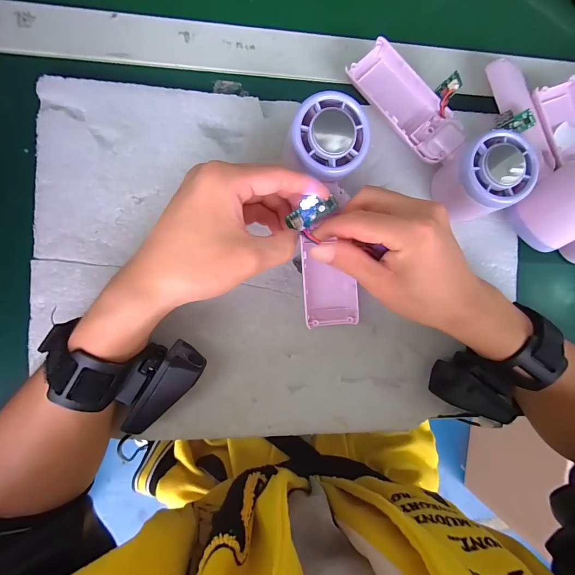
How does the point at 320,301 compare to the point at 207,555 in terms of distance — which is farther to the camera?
the point at 320,301

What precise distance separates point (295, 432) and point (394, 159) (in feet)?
0.823

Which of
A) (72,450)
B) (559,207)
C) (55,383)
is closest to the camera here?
(55,383)

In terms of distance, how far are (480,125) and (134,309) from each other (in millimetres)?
312

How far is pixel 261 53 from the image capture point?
278 millimetres

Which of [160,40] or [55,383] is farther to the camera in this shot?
[160,40]

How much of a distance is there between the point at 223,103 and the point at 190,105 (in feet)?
0.086

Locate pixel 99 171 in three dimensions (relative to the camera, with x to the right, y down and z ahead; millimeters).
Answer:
(-147, -91, 252)

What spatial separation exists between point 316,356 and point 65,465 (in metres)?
0.192

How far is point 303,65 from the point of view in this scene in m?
0.281

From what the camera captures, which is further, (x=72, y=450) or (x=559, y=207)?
(x=559, y=207)

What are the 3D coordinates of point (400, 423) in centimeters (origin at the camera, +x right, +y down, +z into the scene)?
(9.7, 11.7, 27.6)

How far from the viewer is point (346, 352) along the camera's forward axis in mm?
276

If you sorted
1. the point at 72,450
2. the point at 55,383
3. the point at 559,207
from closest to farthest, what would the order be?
the point at 55,383
the point at 72,450
the point at 559,207

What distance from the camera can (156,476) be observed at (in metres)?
0.404

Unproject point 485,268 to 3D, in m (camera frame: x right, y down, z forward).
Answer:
(0.178, -0.017, 0.289)

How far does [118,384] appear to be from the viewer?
207 mm

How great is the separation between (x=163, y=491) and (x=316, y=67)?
0.478m

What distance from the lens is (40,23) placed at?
0.259 metres

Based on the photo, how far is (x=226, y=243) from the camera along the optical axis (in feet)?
0.609

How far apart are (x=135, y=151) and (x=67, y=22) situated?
121mm

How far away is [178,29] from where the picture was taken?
10.61 inches

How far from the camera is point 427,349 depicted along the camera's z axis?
287 mm
